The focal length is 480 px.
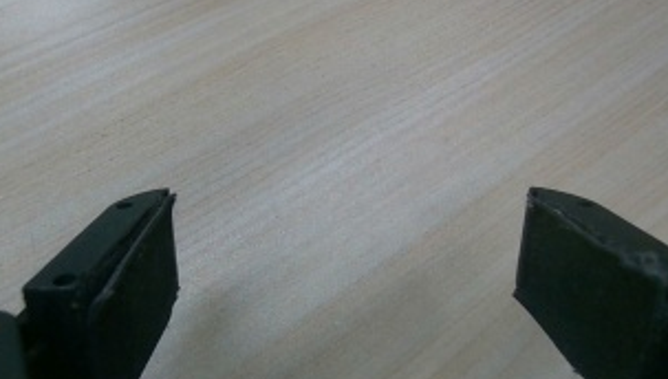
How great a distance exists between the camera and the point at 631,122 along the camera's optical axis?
0.544 feet

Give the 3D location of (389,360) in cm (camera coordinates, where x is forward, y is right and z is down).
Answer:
(12.6, 1.4, 4.5)

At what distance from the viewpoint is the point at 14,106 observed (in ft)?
0.462

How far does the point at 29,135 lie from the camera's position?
137 mm

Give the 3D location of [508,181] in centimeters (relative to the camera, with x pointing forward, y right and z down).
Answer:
(15.0, 5.4, -0.2)

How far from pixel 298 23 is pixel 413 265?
95mm

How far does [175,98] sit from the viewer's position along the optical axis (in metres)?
0.150

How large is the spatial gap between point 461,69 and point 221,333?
0.388 ft

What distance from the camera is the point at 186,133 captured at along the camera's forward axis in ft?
0.476

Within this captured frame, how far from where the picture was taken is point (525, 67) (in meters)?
0.174

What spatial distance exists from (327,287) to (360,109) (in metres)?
0.060

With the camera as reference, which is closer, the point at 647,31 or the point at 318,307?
the point at 318,307

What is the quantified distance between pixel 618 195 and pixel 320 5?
11.9 cm

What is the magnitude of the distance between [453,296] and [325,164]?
2.08 inches

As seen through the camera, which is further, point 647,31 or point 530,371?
point 647,31

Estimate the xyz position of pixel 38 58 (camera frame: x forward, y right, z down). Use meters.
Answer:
(0.150, -0.096, -0.043)

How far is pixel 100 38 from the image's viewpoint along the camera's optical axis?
15.6 centimetres

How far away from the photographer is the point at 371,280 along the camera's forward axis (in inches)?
5.27

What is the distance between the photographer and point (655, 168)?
157 mm

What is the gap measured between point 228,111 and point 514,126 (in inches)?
3.70
